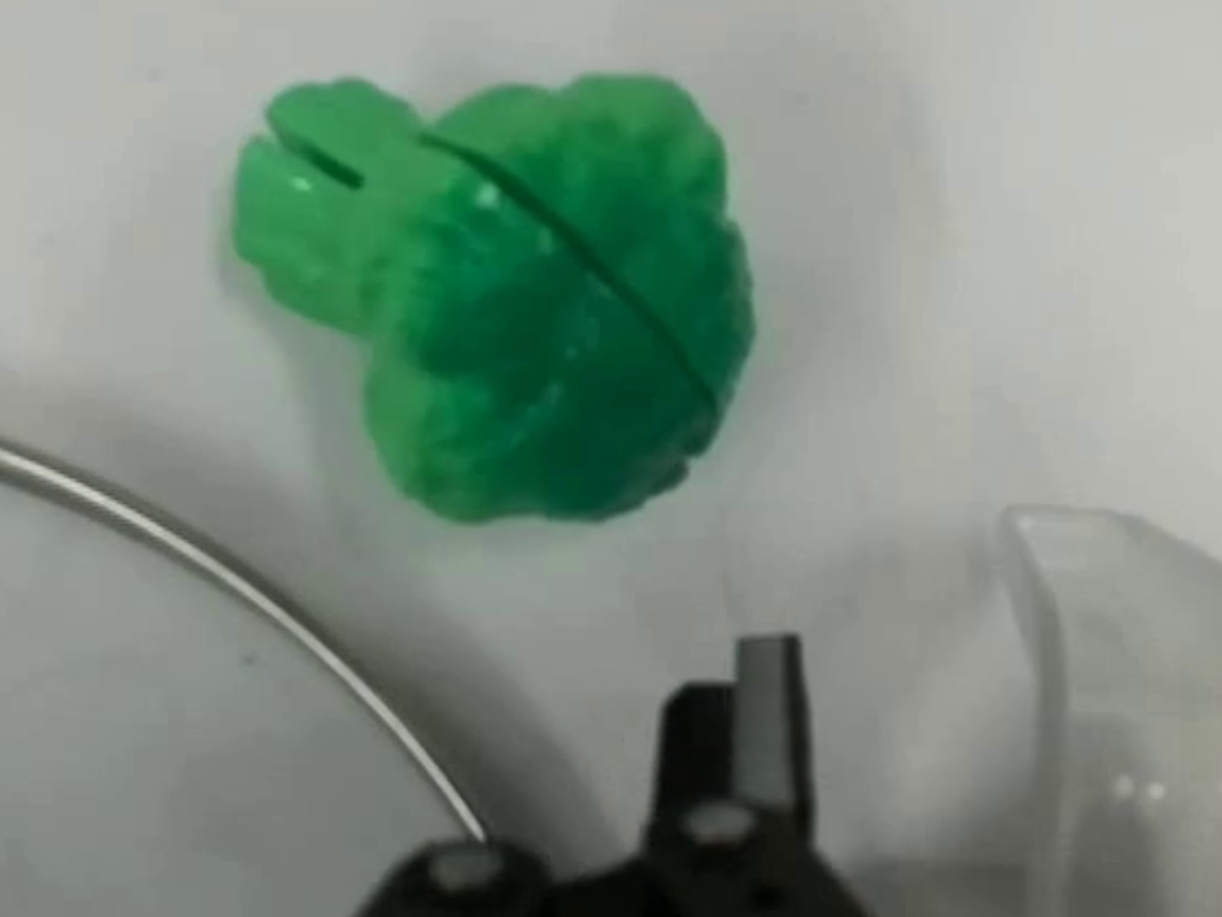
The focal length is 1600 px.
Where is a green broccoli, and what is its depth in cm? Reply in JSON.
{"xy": [505, 241], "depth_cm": 15.2}
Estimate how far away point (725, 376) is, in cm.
17.1
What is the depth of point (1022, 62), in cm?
20.4
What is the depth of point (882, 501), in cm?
20.8
